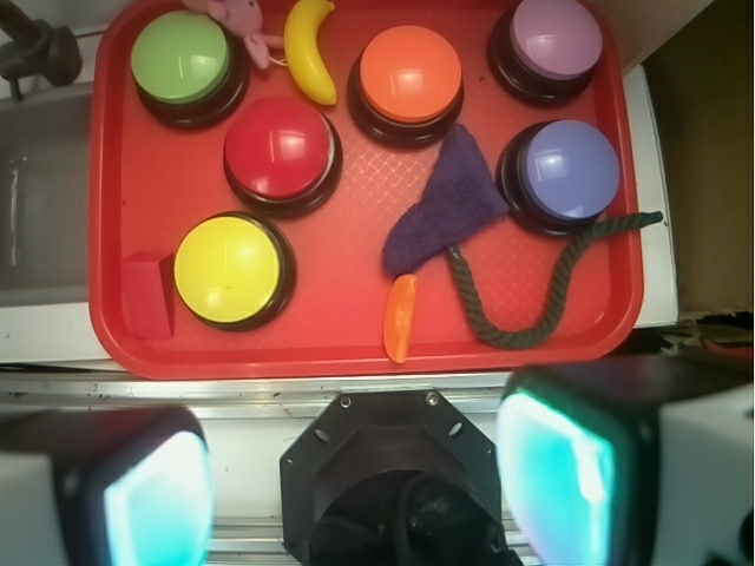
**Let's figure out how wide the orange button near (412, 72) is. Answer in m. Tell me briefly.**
Edge to edge, the orange button near (412, 72) spans 0.070 metres.

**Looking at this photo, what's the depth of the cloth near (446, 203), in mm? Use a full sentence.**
From where the picture was taken, the cloth near (446, 203) is about 274 millimetres away.

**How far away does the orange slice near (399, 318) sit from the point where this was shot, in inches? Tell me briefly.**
The orange slice near (399, 318) sits 10.6 inches from the camera.

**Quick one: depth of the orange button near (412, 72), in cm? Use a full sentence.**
The camera is separated from the orange button near (412, 72) by 25.8 centimetres.

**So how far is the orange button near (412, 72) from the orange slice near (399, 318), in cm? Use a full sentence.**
Measured in 3D, the distance from the orange button near (412, 72) to the orange slice near (399, 318) is 16.8 centimetres.

